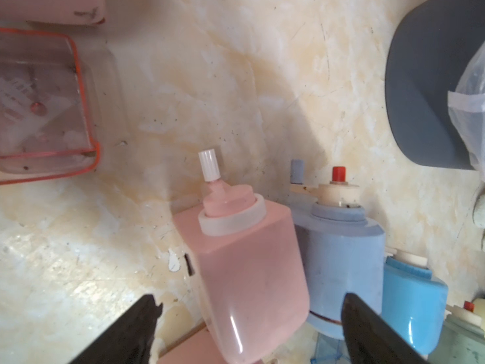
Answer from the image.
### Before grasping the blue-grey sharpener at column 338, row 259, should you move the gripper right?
Yes

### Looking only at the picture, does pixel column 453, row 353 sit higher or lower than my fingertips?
Lower

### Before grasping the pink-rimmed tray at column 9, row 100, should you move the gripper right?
No

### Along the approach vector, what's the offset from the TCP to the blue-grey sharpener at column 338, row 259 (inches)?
~1.2 inches

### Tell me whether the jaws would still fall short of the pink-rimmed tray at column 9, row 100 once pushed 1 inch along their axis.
Yes

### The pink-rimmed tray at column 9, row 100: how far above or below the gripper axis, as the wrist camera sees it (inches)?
Up 2.8 inches

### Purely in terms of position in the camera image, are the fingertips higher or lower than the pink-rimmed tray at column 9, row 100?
Lower

